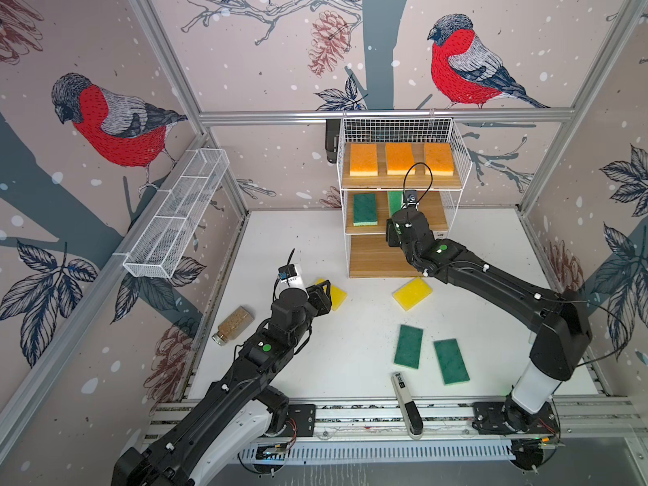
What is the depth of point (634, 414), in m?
0.762
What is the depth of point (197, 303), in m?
0.968
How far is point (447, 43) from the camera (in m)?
0.823
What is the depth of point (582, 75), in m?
0.873
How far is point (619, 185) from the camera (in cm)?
77.4
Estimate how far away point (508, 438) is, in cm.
72.4
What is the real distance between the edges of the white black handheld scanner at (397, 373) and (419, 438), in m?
0.151
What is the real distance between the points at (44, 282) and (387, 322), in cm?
77.3
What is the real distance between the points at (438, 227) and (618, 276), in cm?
49.1
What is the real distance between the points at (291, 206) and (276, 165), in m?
0.213
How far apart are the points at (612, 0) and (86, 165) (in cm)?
127.8
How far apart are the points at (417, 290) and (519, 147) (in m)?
0.634
